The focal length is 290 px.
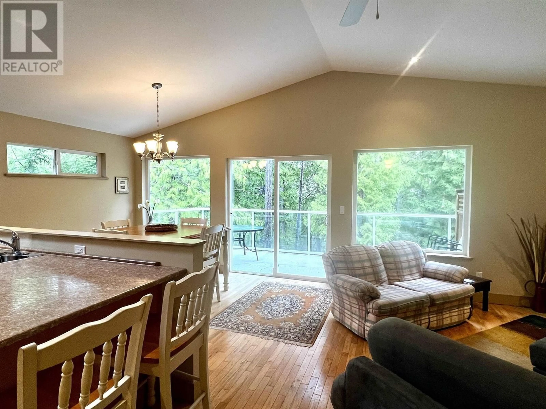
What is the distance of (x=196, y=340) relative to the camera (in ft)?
4.97

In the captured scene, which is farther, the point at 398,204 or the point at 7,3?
the point at 398,204

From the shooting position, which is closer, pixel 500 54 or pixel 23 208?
pixel 500 54

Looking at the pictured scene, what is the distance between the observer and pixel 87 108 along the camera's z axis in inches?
149

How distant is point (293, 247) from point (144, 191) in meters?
2.96

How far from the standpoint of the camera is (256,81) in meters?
4.02

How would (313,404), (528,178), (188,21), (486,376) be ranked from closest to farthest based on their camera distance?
1. (486,376)
2. (313,404)
3. (188,21)
4. (528,178)

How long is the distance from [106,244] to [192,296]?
0.95m

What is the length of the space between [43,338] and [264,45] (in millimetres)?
3127

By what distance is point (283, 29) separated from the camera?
2.93 meters

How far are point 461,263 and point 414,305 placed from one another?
5.22 feet

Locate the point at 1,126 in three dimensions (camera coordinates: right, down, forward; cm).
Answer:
(-317, -92, 336)

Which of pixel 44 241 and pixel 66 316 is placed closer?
pixel 66 316

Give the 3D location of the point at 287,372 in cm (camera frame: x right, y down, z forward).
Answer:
(11, 130, 223)

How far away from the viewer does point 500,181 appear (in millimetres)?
3514

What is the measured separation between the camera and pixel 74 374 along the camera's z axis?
4.31ft

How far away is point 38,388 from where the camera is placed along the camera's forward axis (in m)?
1.13

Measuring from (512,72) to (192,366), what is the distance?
13.6 ft

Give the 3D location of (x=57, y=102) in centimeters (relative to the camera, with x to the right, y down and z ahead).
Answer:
(-259, -123, 346)

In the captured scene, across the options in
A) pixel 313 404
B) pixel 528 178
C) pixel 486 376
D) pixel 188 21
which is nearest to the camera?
pixel 486 376

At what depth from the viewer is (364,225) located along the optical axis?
13.9ft

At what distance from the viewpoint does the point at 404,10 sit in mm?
2406

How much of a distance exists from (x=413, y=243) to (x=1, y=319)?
12.1 ft
